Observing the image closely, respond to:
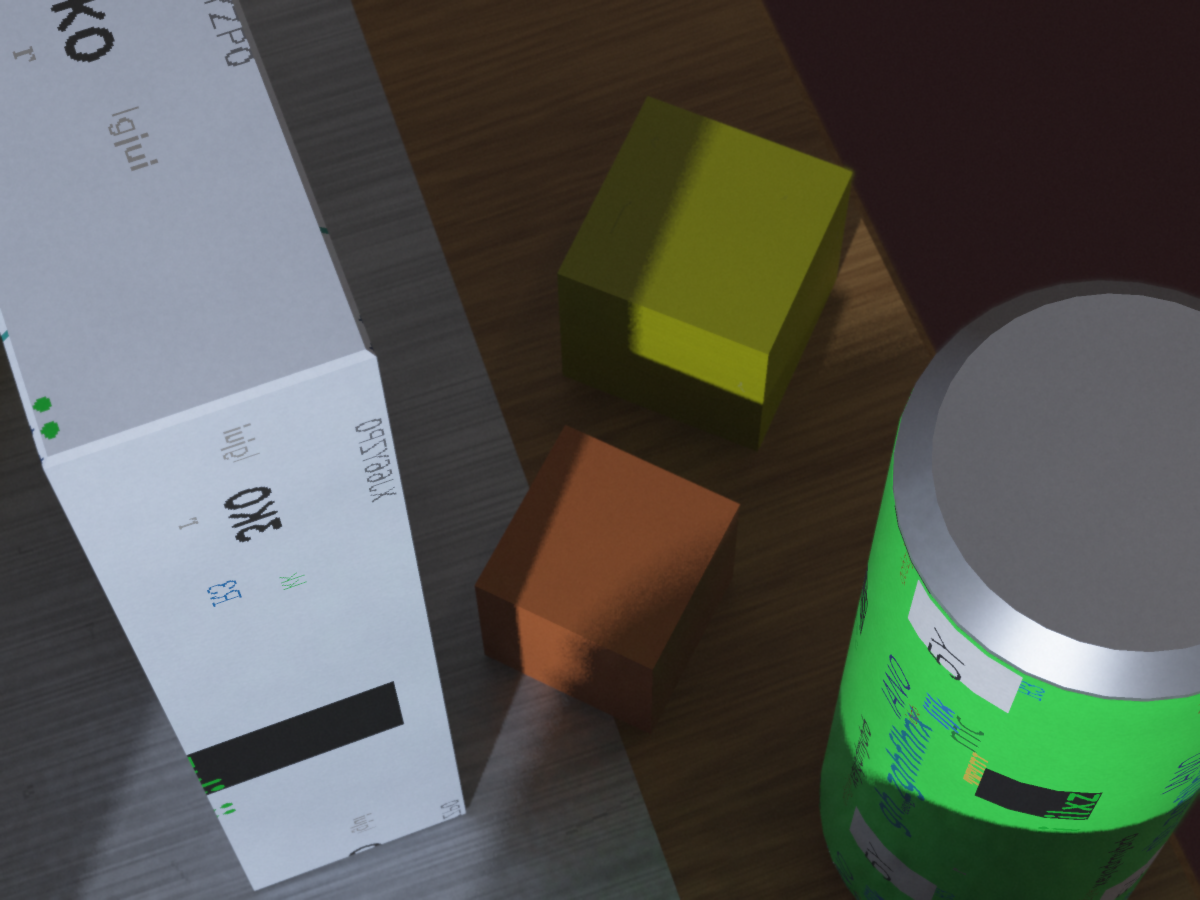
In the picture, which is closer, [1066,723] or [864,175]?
[1066,723]

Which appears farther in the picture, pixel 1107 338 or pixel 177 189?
pixel 1107 338

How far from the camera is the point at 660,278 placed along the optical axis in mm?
414

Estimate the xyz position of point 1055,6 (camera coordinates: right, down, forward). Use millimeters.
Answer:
(268, -261, 1507)

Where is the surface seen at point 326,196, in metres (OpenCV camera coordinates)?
(-0.049, -0.046, 0.463)

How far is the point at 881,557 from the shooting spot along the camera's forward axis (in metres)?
0.311

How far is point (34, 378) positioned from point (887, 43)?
50.16 inches

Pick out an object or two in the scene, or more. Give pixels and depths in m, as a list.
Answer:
- box (217, 422): 0.266 m

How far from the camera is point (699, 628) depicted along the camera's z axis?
0.420 metres

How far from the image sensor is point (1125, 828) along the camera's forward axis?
0.334m

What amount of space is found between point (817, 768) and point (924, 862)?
0.056 metres

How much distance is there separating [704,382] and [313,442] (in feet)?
0.513

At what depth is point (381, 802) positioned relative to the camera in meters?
0.393

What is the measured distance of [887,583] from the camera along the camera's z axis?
0.309 m

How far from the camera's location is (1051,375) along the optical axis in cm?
29.7

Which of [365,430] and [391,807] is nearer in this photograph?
[365,430]

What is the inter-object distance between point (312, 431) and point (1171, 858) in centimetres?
19.4

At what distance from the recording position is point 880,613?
31.8cm
